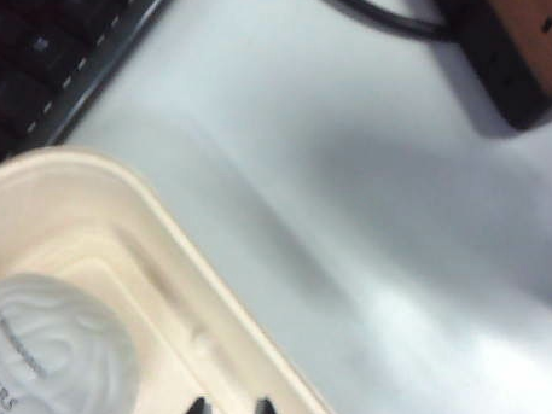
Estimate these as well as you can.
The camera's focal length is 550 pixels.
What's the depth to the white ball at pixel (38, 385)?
179 millimeters
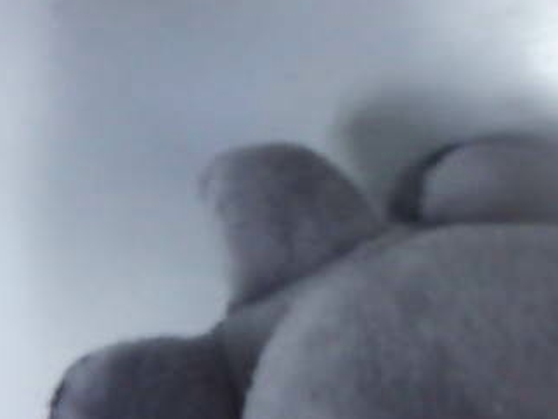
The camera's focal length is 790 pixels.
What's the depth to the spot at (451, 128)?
113 millimeters
